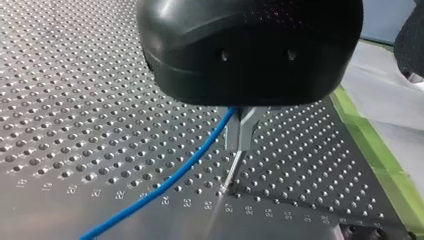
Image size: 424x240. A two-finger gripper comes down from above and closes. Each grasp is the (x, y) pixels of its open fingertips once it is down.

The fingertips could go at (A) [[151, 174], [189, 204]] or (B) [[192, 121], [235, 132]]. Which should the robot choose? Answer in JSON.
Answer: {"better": "A", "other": "misses"}

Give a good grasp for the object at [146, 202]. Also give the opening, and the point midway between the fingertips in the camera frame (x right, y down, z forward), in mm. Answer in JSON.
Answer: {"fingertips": [[159, 179], [181, 199]], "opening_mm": 29, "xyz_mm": [-41, 54, 277]}

